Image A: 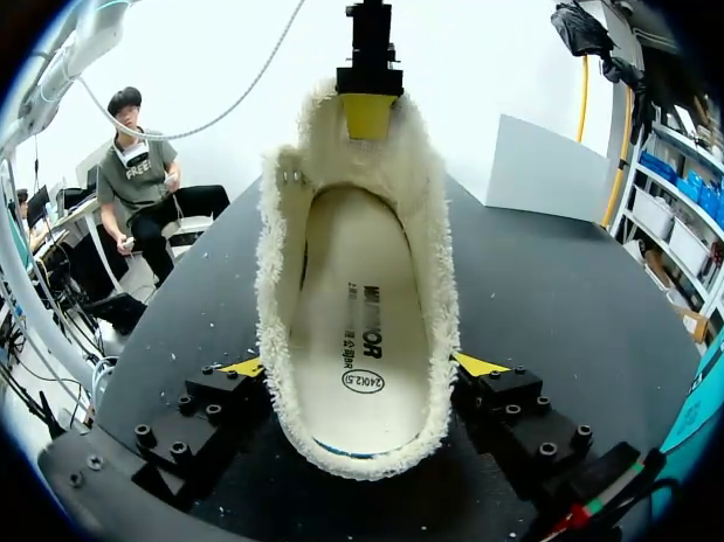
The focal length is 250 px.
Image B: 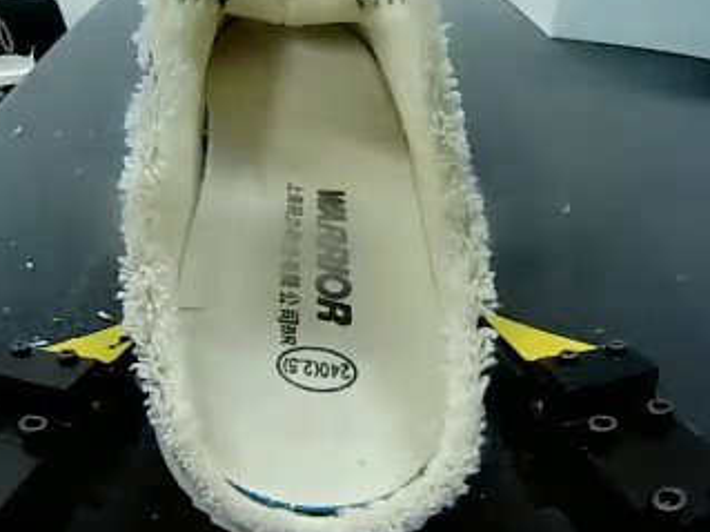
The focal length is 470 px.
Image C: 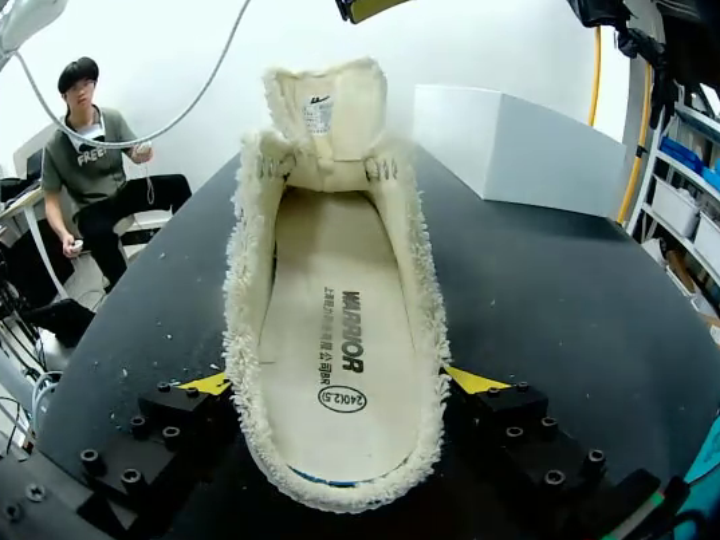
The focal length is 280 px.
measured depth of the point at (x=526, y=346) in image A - 13.5 centimeters.
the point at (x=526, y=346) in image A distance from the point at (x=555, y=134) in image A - 32.8 centimeters.
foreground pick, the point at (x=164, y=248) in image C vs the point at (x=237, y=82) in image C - The point at (x=164, y=248) in image C.
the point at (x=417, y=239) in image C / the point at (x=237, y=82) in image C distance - 148.2 centimeters.
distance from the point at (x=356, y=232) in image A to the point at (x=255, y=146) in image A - 147.4 centimeters.
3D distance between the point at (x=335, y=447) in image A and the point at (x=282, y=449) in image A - 4.3 centimeters.
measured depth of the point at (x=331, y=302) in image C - 13.3 centimeters.
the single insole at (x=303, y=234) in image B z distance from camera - 12.3 centimeters.
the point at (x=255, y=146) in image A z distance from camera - 125.8 centimeters.
